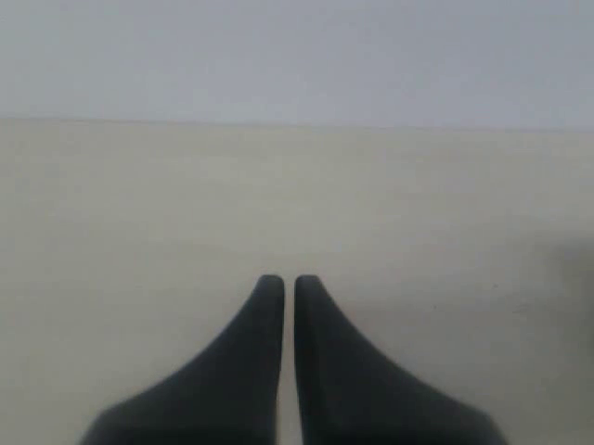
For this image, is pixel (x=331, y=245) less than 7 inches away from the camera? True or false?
false
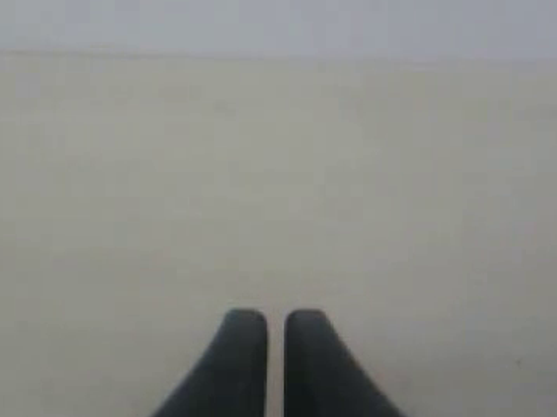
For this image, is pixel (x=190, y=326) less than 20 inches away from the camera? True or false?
true
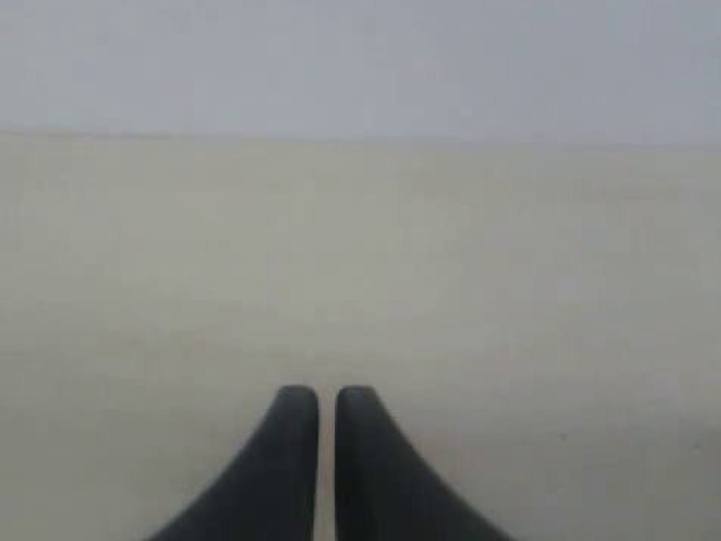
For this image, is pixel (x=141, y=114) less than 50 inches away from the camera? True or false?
true
